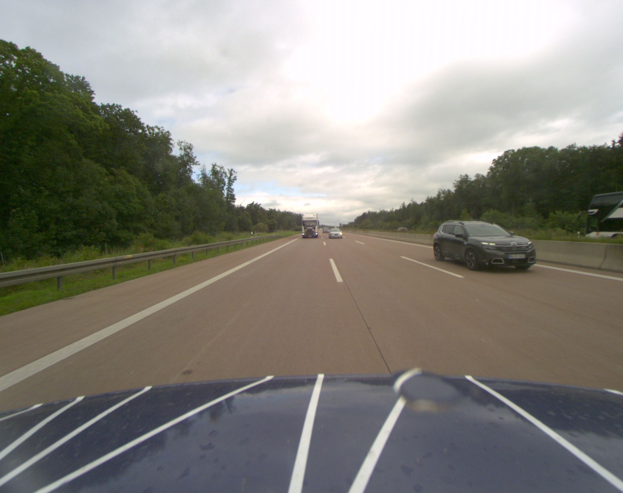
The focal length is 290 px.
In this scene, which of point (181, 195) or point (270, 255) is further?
point (181, 195)

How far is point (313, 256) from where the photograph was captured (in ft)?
54.4

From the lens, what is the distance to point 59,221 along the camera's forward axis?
34.1 metres

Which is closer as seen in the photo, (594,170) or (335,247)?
(335,247)

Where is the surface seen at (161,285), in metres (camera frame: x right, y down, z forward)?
(-4.65, 1.18, 9.23)

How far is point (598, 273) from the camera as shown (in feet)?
28.3

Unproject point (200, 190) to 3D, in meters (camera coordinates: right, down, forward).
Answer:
(-25.48, -13.00, 66.29)

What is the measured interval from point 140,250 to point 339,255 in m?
18.8

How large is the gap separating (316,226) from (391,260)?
3182 centimetres

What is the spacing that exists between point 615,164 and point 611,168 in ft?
3.54

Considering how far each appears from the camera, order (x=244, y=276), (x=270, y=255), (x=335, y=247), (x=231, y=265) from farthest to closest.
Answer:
(x=335, y=247)
(x=270, y=255)
(x=231, y=265)
(x=244, y=276)

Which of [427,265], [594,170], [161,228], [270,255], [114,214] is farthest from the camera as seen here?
[594,170]

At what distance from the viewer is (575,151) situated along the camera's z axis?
7145cm

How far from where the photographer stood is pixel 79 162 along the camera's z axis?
36266mm

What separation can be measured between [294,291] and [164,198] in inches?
2339

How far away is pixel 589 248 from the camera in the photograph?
9144 millimetres

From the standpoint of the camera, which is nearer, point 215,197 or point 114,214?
point 114,214

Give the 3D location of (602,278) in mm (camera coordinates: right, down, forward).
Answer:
(8289, 889, 7941)

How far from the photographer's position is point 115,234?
1576 inches

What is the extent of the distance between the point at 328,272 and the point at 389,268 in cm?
252

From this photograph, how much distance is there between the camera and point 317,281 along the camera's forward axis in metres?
9.04

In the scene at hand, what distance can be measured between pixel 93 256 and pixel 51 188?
24.0 metres

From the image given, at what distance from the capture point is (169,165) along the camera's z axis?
212 feet
